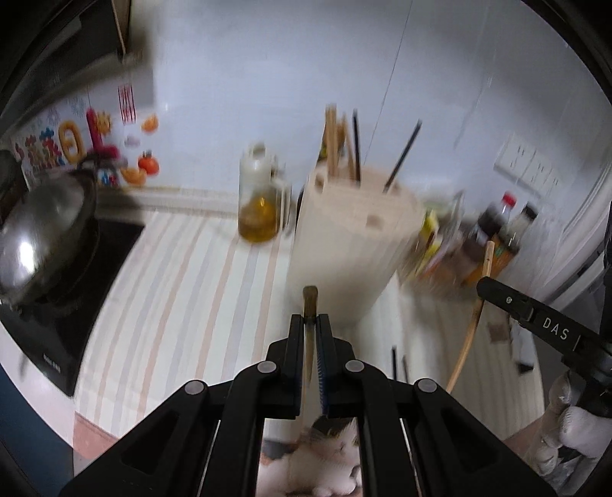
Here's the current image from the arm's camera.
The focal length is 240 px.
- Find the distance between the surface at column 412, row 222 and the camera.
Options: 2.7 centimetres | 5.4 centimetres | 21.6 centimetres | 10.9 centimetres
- 21.6 centimetres
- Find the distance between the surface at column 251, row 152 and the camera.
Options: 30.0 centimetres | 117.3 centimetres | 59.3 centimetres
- 30.0 centimetres
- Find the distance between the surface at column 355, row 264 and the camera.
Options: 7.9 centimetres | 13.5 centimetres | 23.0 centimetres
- 23.0 centimetres
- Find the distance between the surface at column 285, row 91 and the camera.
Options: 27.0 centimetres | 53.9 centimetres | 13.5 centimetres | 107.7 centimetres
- 27.0 centimetres
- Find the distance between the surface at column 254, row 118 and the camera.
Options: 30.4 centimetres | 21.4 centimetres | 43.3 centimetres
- 30.4 centimetres
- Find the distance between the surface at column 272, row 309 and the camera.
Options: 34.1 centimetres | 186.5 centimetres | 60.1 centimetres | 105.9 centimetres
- 34.1 centimetres
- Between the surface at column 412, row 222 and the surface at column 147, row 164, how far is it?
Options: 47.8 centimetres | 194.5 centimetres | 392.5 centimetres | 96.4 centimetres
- 47.8 centimetres
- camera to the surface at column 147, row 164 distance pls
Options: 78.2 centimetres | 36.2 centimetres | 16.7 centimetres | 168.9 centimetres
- 36.2 centimetres
